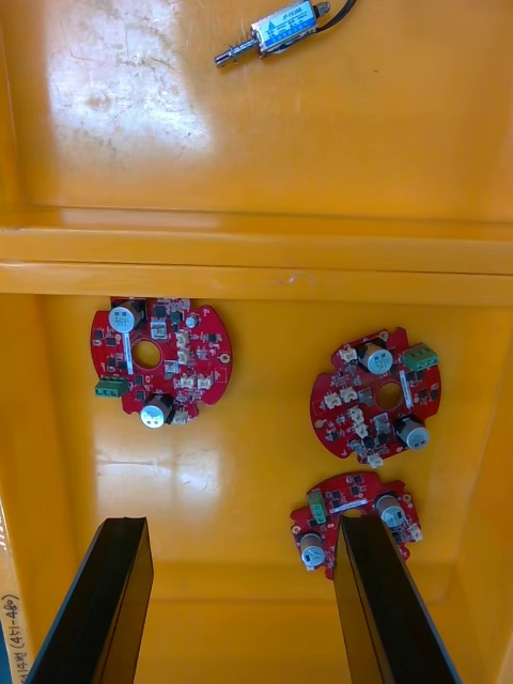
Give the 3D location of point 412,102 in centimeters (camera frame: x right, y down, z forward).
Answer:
(9.0, -12.5, 22.5)

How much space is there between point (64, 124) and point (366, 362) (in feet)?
0.708

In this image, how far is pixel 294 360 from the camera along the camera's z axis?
27.2 centimetres

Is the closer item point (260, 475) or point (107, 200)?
point (107, 200)

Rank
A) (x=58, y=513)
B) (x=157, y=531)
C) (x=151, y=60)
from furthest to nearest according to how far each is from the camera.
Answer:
(x=157, y=531) > (x=58, y=513) > (x=151, y=60)

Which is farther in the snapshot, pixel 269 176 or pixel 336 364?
pixel 336 364

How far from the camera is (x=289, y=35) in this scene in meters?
0.202

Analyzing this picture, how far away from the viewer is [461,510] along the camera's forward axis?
31.4 cm

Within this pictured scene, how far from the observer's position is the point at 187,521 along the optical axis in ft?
1.035

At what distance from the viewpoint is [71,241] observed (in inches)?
7.24

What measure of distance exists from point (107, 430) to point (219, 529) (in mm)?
116

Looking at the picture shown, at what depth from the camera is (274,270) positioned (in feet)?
0.622

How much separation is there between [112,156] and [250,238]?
0.106 m

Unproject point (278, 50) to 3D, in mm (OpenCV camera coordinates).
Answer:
(16, -144, 212)

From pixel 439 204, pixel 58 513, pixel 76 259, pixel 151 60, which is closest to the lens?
pixel 76 259

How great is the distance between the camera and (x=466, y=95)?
225 mm

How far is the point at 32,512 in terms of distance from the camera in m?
0.260

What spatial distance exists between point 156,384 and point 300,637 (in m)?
0.231

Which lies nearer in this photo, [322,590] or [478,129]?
[478,129]

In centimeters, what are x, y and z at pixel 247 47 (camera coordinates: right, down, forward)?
(0.0, -14.2, 20.7)

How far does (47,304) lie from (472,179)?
26.5cm

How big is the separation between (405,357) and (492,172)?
0.117m

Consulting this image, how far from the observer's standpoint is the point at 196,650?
1.017ft
